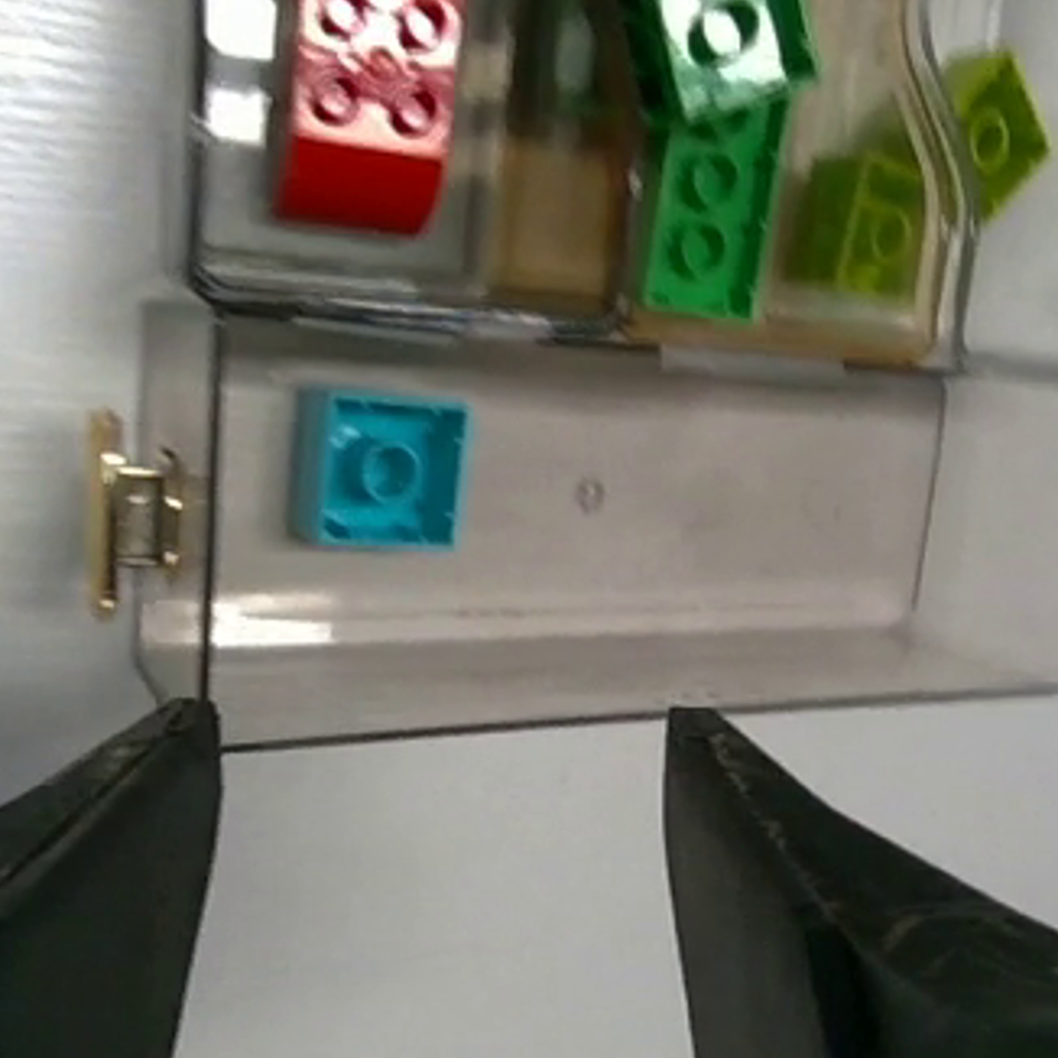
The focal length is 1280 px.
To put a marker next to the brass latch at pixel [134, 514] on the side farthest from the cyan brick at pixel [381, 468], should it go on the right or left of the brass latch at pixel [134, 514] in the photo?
left

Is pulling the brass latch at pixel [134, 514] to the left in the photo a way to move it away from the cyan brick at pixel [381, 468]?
yes

